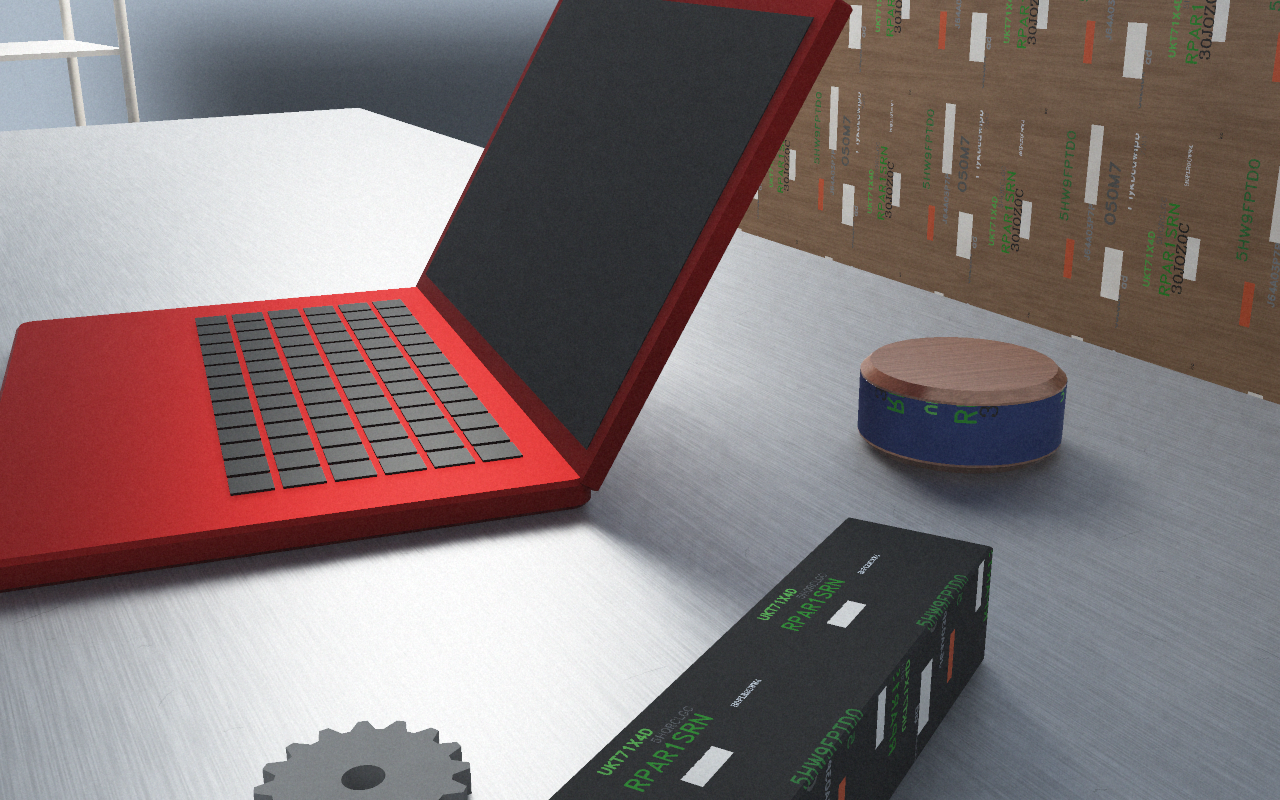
[request] Depth reading at the laptop at (441, 359)? Roughly is fine. Tell me briefly.
[reply] 664 mm, roughly.
[request] Looking at this photo, what's the depth of the can at (961, 404)? Roughly is fine. Tell me briefly.
[reply] 541 mm.
[request] From this vantage point, how far off is pixel (419, 500)? Roughly is fine. Answer in a sentence.
[reply] It's 501 mm away.
[request] Pixel (116, 371) or pixel (221, 307), which one's closer? Tell me briefly.
[reply] pixel (116, 371)
[request] If you stretched a string from pixel (221, 307) straight to the laptop at (441, 359), how long would it be? Roughly is fine. Answer in a sentence.
[reply] I'd say 173 mm.
[request] How do pixel (598, 750) and pixel (443, 385) compare, which is closer to the camera? Answer in a sentence.
[reply] Pixel (598, 750) is closer to the camera.
